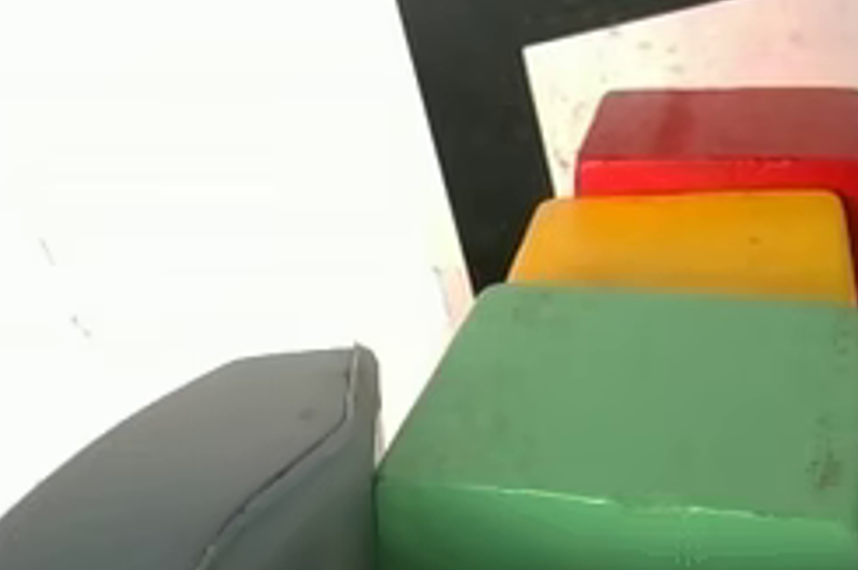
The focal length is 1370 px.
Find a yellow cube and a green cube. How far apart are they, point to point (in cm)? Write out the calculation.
Yellow cube: at (684, 243), depth ≈ 16.8 cm
Green cube: at (544, 557), depth ≈ 10.9 cm
Offset across the image ≈ 4.3 cm
Depth offset = 16.8 − 10.9 = 5.9 cm
Distance = √(offset across the image² + depth offset²) = √(4.3² + 5.9²) = 7.3 cm
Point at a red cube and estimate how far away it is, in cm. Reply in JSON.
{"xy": [653, 138], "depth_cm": 19.2}
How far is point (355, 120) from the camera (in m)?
0.230
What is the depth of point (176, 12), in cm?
22.8
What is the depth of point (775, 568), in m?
0.104
